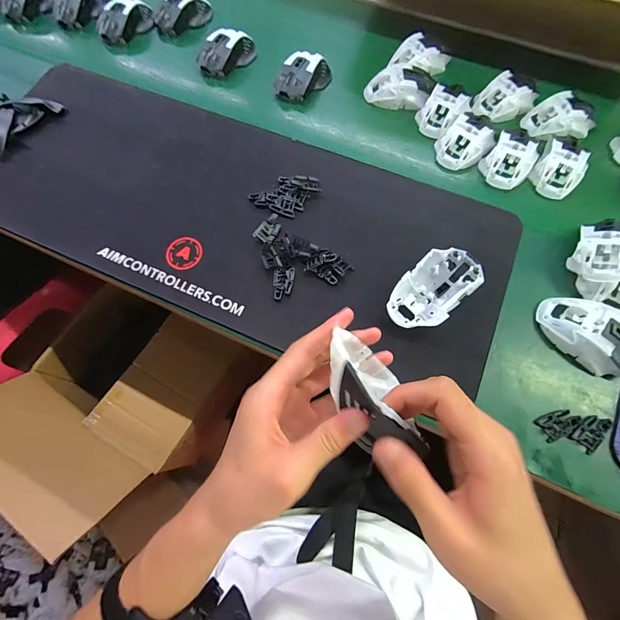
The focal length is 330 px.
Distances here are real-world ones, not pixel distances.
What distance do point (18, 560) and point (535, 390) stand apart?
1.202m

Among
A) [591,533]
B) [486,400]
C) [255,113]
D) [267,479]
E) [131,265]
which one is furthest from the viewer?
[591,533]

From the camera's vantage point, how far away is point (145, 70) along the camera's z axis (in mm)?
594

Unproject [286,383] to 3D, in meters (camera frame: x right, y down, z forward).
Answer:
(-0.015, 0.048, 0.219)

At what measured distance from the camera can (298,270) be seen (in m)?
0.426

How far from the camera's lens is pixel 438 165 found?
502 millimetres

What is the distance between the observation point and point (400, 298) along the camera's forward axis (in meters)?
0.403

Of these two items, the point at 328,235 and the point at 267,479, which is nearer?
the point at 267,479

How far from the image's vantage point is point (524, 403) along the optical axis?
1.240ft

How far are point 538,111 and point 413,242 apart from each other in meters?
0.323

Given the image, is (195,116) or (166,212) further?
(195,116)

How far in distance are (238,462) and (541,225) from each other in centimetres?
49.1

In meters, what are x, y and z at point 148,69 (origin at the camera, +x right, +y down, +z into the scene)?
(-0.291, -0.433, 0.597)

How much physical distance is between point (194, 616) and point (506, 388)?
0.367 m

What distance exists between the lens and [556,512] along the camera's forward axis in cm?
97.8

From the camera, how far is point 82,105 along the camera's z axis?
0.557m

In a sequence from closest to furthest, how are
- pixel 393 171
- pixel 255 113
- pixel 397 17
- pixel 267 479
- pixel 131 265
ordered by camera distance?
pixel 267 479 < pixel 131 265 < pixel 393 171 < pixel 255 113 < pixel 397 17

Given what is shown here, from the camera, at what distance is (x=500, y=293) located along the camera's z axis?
0.417 m

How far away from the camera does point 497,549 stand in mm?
175

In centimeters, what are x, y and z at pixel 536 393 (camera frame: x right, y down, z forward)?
(26.0, 9.6, 38.1)

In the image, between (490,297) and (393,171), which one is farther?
(393,171)

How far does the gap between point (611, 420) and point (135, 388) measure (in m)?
0.778

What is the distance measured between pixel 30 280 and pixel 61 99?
0.368 m
